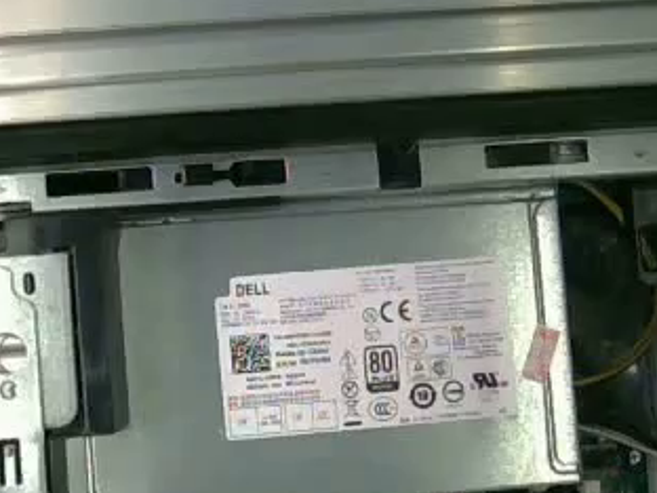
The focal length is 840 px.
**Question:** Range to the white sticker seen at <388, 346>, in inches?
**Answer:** about 8.8 in

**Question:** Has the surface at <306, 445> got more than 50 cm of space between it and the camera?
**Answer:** nope

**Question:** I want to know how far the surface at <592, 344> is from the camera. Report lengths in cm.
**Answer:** about 38.5 cm

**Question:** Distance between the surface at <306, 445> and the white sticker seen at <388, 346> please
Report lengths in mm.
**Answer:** about 34 mm

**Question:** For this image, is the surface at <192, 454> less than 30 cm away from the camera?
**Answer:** yep

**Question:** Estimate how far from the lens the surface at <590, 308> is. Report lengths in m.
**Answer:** about 0.389 m

